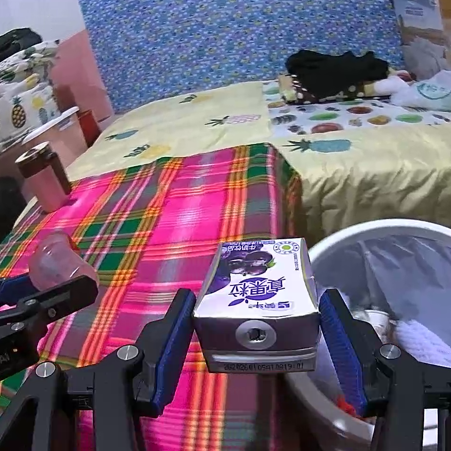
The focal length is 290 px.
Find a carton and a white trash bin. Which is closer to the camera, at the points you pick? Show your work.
Carton: at (255, 312), depth ≈ 10.9 cm
White trash bin: at (425, 270), depth ≈ 30.4 cm
Comparison: 10.9 < 30.4
Answer: carton
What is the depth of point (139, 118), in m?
1.277
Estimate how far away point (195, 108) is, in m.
1.209
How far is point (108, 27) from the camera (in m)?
1.179
